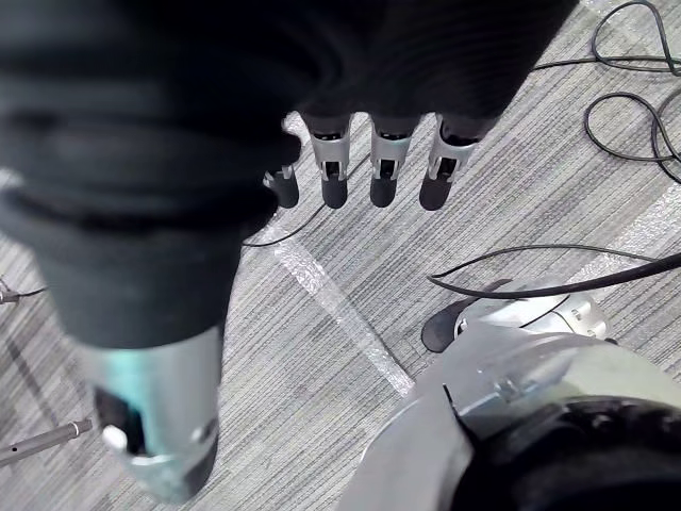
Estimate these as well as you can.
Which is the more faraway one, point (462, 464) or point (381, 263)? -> Point (381, 263)
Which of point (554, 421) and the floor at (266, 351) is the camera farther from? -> The floor at (266, 351)
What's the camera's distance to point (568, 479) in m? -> 0.097 m
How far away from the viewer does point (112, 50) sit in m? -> 0.038 m
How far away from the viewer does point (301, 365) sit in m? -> 0.646 m
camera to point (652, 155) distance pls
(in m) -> 0.497 m
